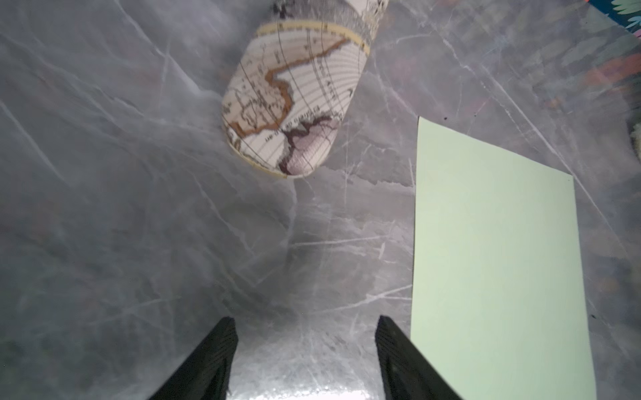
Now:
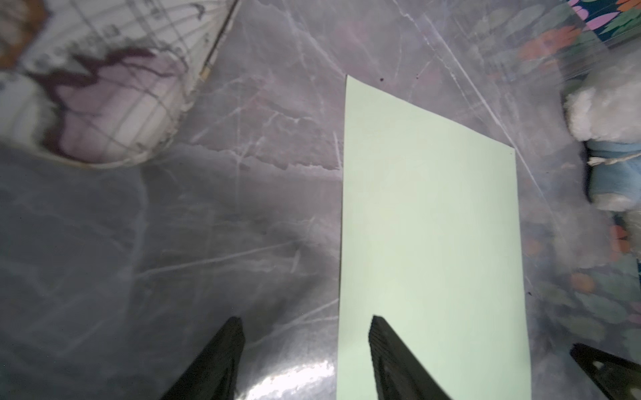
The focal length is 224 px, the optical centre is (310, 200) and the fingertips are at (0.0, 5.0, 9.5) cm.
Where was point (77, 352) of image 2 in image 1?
[260, 286]
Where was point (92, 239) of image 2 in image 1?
[269, 220]
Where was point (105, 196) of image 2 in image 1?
[276, 195]
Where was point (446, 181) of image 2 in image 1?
[502, 202]
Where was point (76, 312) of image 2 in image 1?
[260, 262]
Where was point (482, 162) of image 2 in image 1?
[540, 188]
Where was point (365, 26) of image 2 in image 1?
[432, 79]
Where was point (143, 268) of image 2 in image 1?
[293, 241]
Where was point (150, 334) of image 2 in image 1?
[295, 284]
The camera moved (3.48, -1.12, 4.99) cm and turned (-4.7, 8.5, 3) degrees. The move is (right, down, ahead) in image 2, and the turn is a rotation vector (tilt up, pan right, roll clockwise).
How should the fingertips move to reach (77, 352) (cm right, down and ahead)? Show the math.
In image 1: (260, 286)
Lens distortion: small
Corrected for the turn = (260, 286) rotated by (4.7, -8.5, -3) degrees = (230, 272)
Disparity in x = 230 - 77 = 153 px
Pixels from centre = 230 - 310 = -80 px
Depth = (focal length · move right - pixels from centre · move ahead) / disparity = (224 · 3.48 - (-80) · 4.99) / 153 = (779.52 - (-399.2)) / 153 = 1178.72 / 153 = 7.7 cm
Right of the camera ≈ -8.1 cm
Down from the camera ≈ 4.9 cm
From the fingertips = (right, down, depth) - fingertips = (-8.1, 4.9, 7.7) - (0.0, 5.0, 9.5) = (-8.1, -0.1, -1.8) cm
Is that point where the fingertips would close? no
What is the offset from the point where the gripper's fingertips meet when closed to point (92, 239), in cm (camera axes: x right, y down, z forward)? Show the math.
In image 1: (269, 220)
Lens distortion: small
Corrected for the turn = (269, 220) rotated by (4.7, -8.5, -3) degrees = (234, 205)
Disparity in x = 234 - 92 = 142 px
Pixels from centre = 234 - 310 = -76 px
Depth = (focal length · move right - pixels from centre · move ahead) / disparity = (224 · 3.48 - (-76) · 4.99) / 142 = (779.52 - (-379.24)) / 142 = 1158.76 / 142 = 8.2 cm
Right of the camera = (x - centre x) · depth / focal length = (92 - 310) · 8.2 / 224 = -8.0 cm
Down from the camera = (y - centre y) · depth / focal length = (239 - 200) · 8.2 / 224 = 1.4 cm
From the fingertips = (right, down, depth) - fingertips = (-8.0, 1.4, 8.2) - (0.0, 5.0, 9.5) = (-8.0, -3.6, -1.3) cm
Is that point where the fingertips would close? no
